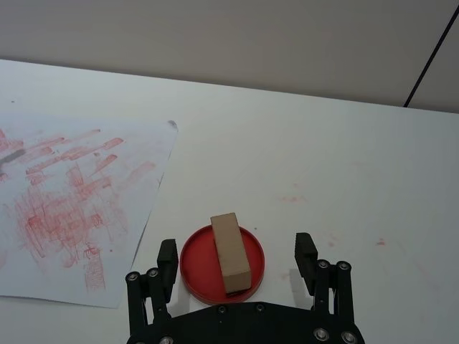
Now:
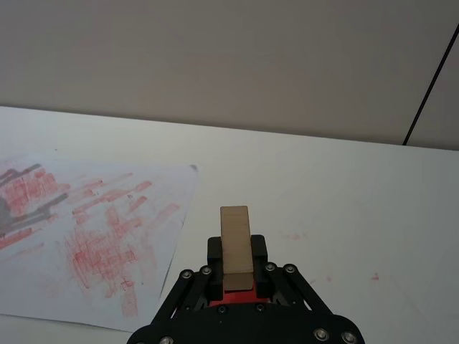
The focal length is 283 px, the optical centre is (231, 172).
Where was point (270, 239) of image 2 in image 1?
[260, 200]
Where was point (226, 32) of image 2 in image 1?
out of view
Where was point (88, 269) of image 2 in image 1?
[44, 236]
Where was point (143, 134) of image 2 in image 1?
[114, 88]
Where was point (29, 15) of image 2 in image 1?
out of view
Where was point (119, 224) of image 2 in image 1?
[83, 185]
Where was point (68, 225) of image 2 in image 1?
[20, 186]
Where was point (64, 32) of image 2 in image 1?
out of view
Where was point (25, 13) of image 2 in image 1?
out of view
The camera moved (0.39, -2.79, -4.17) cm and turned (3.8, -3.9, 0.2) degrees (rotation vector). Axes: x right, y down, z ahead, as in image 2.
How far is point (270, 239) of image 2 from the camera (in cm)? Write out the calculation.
Match in image 1: (260, 200)
Lens distortion: small
With the camera's turn undone = (260, 200) rotated by (-3.8, 3.9, -0.2) degrees = (280, 219)
Shift in y = 219 − 239 = -20 px
Pixels from centre = 219 − 172 = 47 px
Depth = (focal length × move down − pixels from centre × move ahead) / shift = (283 × (-2.79) − 47 × (-4.17)) / (-20) = (-789.57 − (-195.99)) / (-20) = -593.58 / (-20) = 29.7 cm
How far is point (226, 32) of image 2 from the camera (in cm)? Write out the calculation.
Match in image 1: out of view, so can't triangulate
Estimated depth ≈ 35.5 cm
